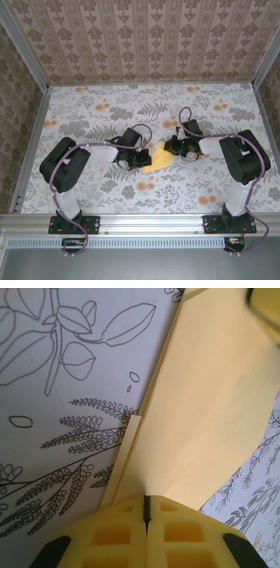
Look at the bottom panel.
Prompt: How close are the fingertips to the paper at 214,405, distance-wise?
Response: 5.2 cm

